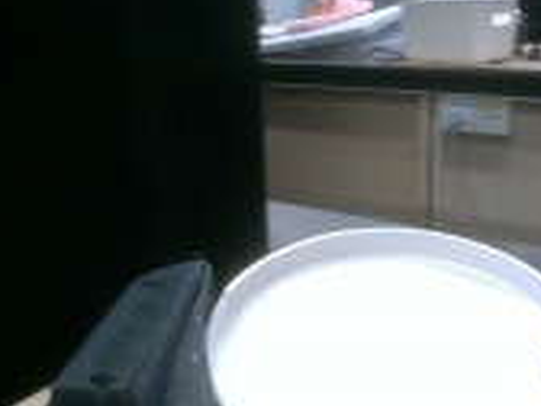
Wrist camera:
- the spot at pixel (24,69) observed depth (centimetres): 135
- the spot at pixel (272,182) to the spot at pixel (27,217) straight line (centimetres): 82
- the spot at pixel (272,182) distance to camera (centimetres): 205
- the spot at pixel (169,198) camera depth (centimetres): 149
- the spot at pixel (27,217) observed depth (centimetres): 139
